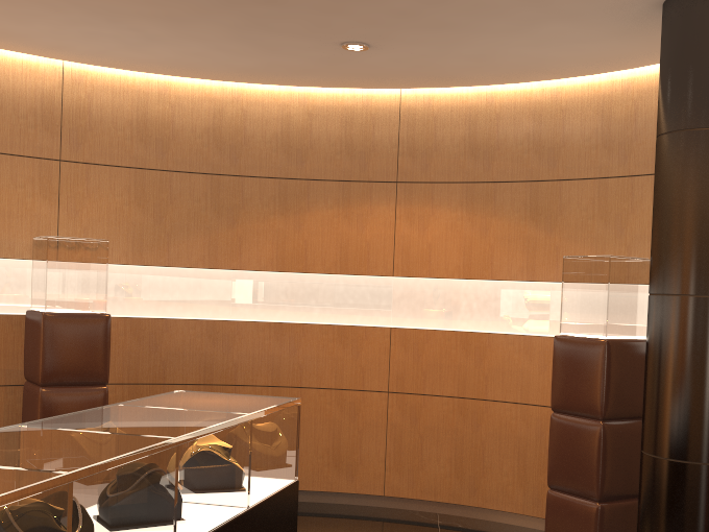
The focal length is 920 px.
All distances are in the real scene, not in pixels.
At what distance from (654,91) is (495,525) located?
3344 millimetres

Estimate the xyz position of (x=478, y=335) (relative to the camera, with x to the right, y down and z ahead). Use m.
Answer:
(0.95, 0.53, 7.04)

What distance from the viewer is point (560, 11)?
5137 mm

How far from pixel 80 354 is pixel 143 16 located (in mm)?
2219

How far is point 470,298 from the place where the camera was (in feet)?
23.3

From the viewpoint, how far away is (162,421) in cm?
333

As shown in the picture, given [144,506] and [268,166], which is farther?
[268,166]

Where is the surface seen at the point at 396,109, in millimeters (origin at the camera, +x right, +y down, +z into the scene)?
(338, -1235, 7374)

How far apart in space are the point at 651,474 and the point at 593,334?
1078 millimetres

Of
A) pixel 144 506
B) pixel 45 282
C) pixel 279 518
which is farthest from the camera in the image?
pixel 45 282

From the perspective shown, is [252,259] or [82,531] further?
[252,259]

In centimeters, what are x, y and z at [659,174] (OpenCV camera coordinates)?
(159, -48, 477)

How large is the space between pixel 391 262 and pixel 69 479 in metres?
5.10

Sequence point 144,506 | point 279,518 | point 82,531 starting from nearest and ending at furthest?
1. point 82,531
2. point 144,506
3. point 279,518

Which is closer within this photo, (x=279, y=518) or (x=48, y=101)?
(x=279, y=518)

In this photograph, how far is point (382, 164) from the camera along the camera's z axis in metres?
7.39

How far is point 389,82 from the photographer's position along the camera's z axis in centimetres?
710

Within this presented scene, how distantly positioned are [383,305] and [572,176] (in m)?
1.79

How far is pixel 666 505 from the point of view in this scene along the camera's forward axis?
180 inches

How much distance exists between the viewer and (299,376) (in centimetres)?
743

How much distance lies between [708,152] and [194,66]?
387 centimetres

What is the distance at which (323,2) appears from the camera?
17.2 ft

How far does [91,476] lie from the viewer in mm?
2480
